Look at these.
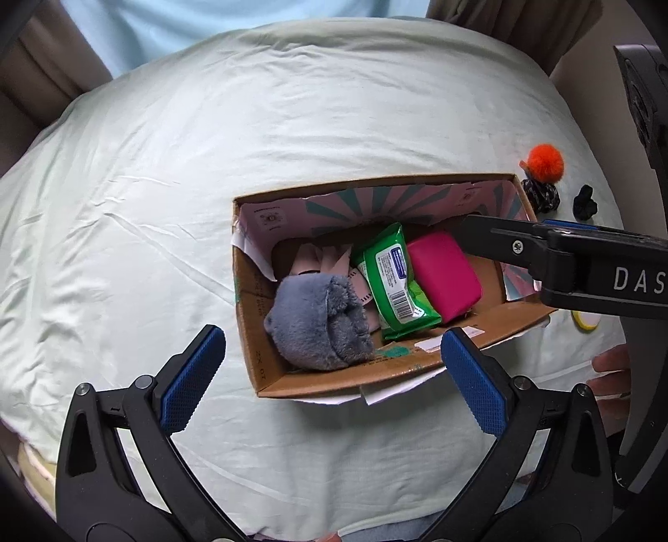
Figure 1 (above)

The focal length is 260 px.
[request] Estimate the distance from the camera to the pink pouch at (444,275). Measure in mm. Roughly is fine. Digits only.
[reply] 264
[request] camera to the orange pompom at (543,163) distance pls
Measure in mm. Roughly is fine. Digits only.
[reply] 300
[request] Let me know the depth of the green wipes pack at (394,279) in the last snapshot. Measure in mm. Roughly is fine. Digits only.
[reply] 250
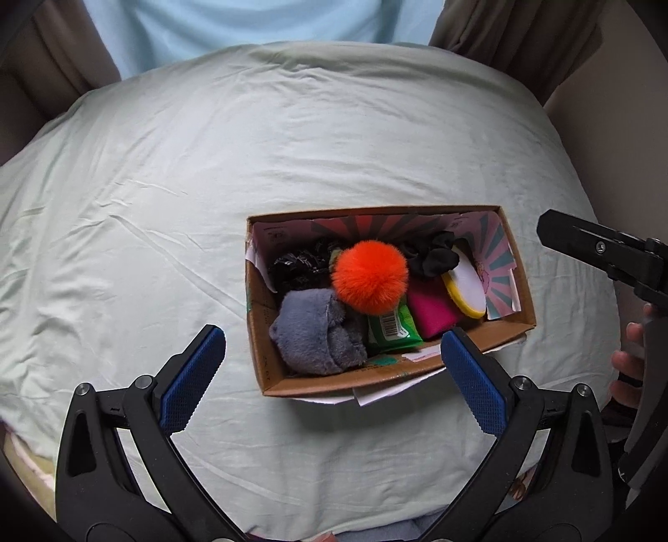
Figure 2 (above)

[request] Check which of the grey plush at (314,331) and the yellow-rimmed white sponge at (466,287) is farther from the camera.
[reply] yellow-rimmed white sponge
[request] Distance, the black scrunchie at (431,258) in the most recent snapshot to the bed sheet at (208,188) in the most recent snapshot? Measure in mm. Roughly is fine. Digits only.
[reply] 341
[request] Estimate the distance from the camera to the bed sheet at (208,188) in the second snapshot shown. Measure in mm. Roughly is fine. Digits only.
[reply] 365
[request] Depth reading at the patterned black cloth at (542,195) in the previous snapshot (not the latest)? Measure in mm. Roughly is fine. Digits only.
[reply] 304
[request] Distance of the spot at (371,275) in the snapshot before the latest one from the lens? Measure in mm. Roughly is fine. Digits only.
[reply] 268
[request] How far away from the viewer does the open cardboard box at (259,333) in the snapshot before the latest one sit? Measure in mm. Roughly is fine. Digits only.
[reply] 210
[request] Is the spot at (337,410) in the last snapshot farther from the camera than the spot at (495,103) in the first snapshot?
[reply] No.
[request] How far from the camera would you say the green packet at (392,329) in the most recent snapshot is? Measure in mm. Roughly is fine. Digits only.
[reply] 270
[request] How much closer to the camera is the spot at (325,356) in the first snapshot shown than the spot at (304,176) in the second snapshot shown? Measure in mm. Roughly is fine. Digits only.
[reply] 179
